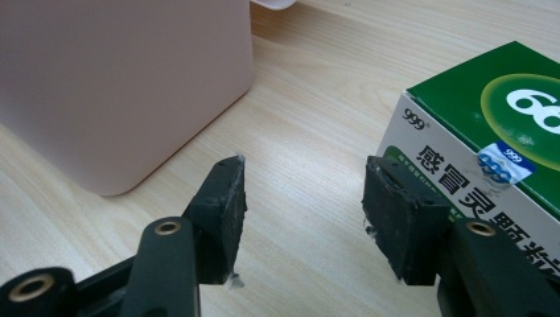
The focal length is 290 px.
Query: Check whether the distance from the camera to the carton seen at (502, 126) exceeds 5 cm.
Result: Yes
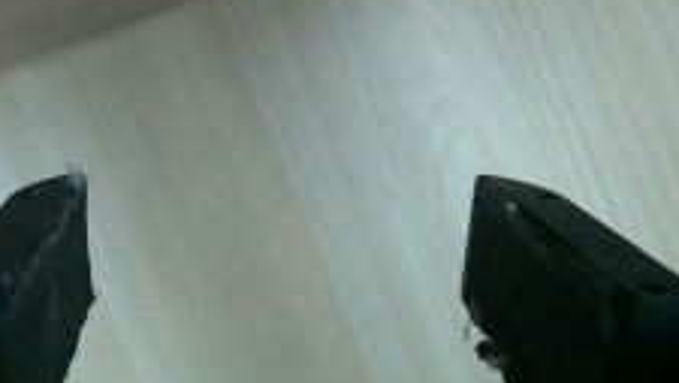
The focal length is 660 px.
Query: Check whether the distance from the camera to the spot at (318, 330) exceeds 40 cm.
Result: No
